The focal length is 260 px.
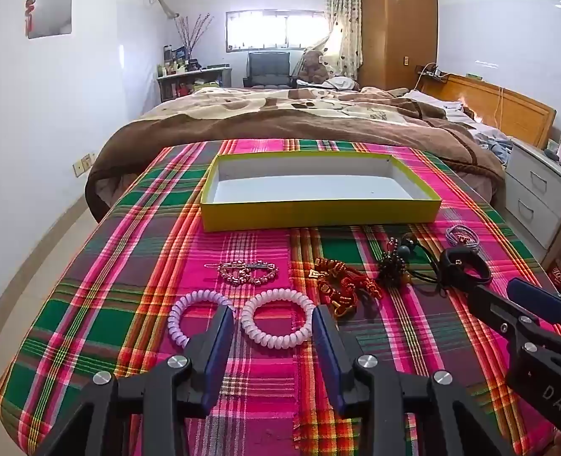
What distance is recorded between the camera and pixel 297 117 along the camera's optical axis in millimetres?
942

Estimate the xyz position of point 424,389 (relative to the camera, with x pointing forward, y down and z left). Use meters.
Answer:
(0.061, 0.050, -0.046)

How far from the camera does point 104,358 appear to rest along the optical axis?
0.139 meters

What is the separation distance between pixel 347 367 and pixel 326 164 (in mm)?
349

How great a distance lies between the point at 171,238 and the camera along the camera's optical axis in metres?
0.257

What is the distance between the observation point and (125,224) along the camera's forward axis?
0.276m

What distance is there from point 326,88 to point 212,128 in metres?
2.053

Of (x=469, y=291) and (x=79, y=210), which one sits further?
(x=79, y=210)

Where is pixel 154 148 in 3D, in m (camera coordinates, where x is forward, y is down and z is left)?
(0.763, -0.273, 0.419)

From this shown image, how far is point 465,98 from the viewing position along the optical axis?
55.18 inches

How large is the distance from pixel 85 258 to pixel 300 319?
23.6cm

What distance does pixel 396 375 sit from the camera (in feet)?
0.211

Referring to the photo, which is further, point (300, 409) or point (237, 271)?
point (237, 271)

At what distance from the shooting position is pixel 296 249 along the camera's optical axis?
246 mm

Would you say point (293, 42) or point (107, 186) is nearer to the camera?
point (107, 186)

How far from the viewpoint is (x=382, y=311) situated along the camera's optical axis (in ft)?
0.613

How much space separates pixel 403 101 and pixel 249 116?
1035 mm

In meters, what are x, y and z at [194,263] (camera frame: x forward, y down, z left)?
(0.229, 0.033, 0.079)

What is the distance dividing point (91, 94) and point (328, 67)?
7.818 ft

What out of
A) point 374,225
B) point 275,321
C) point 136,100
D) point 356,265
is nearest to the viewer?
point 275,321

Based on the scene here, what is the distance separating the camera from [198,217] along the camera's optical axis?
28.8 cm

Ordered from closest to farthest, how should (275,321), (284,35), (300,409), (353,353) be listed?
(353,353) < (300,409) < (275,321) < (284,35)

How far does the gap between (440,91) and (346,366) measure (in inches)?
96.49
